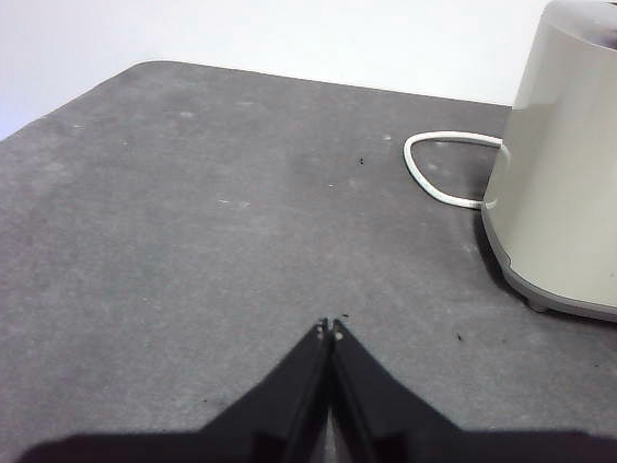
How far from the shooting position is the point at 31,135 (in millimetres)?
508

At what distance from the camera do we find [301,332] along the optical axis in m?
0.304

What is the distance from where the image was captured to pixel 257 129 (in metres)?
0.577

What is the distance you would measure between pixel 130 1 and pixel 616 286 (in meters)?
0.722

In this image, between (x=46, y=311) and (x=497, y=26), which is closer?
(x=46, y=311)

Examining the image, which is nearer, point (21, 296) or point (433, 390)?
point (433, 390)

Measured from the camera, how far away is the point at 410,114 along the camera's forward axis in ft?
2.207

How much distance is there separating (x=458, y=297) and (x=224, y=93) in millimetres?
456

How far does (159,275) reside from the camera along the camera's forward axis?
1.113ft

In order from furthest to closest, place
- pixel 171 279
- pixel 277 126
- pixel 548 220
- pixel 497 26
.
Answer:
pixel 497 26 → pixel 277 126 → pixel 171 279 → pixel 548 220

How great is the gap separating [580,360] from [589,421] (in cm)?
4.7

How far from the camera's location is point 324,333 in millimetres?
121

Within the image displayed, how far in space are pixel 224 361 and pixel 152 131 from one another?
1.118 ft

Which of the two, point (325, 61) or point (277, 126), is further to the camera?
point (325, 61)

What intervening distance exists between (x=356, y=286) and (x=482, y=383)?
0.105 metres

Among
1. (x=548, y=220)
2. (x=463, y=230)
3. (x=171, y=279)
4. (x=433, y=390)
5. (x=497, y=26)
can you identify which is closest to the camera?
(x=433, y=390)

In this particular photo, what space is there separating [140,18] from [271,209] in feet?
1.593

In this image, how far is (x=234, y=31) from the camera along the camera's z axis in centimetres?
74.7

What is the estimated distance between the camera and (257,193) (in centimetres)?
44.8

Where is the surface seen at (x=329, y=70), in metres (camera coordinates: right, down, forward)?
(0.033, -0.247, 0.766)

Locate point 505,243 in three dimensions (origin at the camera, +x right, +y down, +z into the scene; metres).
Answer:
(0.137, 0.008, 0.341)

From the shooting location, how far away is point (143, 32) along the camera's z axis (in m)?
0.756

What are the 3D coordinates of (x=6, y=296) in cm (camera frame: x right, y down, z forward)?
(-18.4, 3.9, 31.1)
